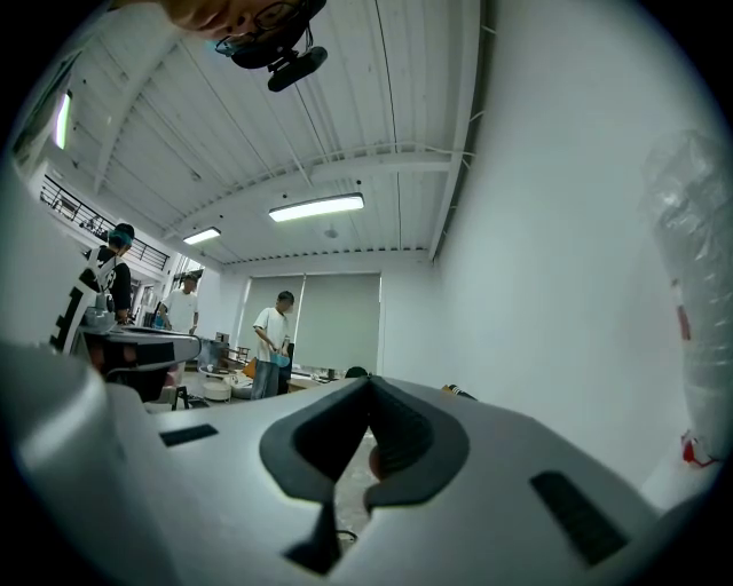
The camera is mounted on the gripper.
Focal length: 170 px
Q1. What depth does the camera see the spot at pixel <519, 341> at?
A1. 0.81 m

Q2. What distance separates the spot at pixel <423, 324> from the spot at pixel <210, 335>?
A2. 5.50 m

Q3. Taking depth into account, what's the distance between the spot at pixel <399, 306> and the spot at pixel <347, 365>?
A3. 1.54 m

Q4. How much farther from the viewer is the spot at pixel <210, 335> than the spot at pixel <509, 301>?
A4. 2.80 m

